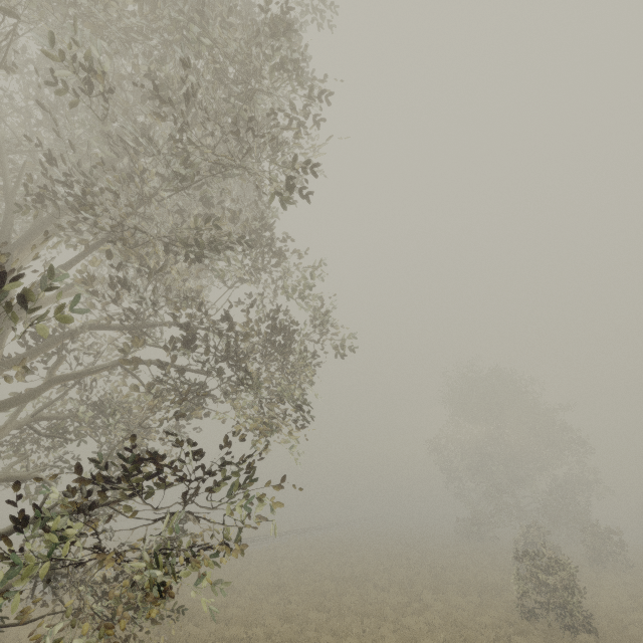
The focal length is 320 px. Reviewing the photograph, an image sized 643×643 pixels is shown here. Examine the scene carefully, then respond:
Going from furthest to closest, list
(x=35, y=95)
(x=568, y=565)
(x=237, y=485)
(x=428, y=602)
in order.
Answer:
(x=428, y=602) → (x=568, y=565) → (x=35, y=95) → (x=237, y=485)

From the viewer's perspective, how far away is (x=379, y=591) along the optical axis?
17.5m

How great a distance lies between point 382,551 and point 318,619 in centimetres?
1852

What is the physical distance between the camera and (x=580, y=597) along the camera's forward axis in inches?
492

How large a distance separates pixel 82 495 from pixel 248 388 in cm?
406

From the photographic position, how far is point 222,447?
5.40m

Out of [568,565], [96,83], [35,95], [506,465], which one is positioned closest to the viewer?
[96,83]

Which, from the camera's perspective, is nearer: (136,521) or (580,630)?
(580,630)

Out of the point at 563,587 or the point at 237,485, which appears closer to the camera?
the point at 237,485

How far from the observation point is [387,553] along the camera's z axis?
2948cm

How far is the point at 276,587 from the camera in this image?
56.9ft

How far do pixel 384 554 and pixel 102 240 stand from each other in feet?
103

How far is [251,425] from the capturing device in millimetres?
6672

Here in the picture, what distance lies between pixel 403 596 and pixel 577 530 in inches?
1079

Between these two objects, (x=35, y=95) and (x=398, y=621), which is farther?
(x=398, y=621)

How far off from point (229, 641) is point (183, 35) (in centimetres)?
1763

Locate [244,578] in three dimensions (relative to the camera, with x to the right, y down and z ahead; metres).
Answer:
(-4.76, 15.88, 19.89)

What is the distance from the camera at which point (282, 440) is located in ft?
25.5

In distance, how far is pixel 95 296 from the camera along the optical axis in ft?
22.6

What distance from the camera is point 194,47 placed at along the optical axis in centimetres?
591
